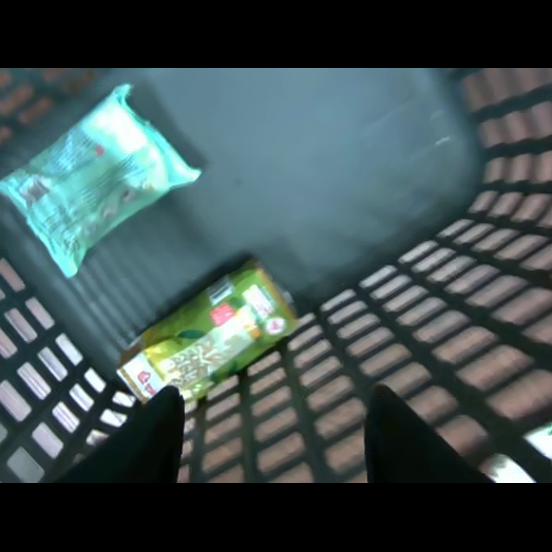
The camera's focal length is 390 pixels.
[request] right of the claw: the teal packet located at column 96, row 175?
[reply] Nope
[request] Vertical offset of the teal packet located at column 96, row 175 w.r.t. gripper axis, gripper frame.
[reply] Up 14 millimeters
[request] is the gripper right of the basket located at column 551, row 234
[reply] Nope
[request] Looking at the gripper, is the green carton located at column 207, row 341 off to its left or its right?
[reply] Left
